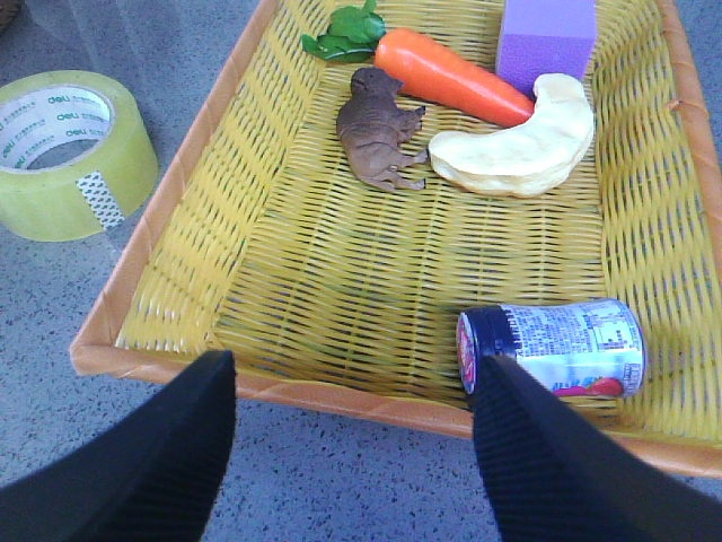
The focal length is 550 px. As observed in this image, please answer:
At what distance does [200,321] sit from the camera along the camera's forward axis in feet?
0.956

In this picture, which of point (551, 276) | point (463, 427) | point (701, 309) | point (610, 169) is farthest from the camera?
point (610, 169)

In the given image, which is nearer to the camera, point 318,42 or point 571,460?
point 571,460

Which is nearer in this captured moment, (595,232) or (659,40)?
(595,232)

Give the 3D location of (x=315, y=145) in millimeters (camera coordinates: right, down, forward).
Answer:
(-30, -79, 389)

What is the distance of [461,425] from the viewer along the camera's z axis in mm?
212

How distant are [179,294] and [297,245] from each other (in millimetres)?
83

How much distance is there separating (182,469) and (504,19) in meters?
0.382

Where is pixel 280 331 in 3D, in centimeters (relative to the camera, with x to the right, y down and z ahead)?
(-4.2, 4.0, 30.6)

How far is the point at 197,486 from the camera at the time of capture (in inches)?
3.40

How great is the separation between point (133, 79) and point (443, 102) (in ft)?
0.803

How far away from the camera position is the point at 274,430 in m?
0.288

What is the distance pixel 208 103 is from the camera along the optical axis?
31.7 centimetres

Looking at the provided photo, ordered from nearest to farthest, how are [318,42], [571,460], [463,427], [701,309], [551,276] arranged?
1. [571,460]
2. [463,427]
3. [701,309]
4. [551,276]
5. [318,42]

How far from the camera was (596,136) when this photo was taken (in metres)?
0.400

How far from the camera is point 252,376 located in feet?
0.733

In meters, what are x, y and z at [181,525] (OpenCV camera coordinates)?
(-0.025, 0.037, 0.078)

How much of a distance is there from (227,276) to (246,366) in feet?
0.175

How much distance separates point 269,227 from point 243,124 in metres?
0.064

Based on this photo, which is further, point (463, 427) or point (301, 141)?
point (301, 141)

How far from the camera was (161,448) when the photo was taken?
75mm

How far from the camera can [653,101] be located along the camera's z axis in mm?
363

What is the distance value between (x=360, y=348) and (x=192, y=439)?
221 mm
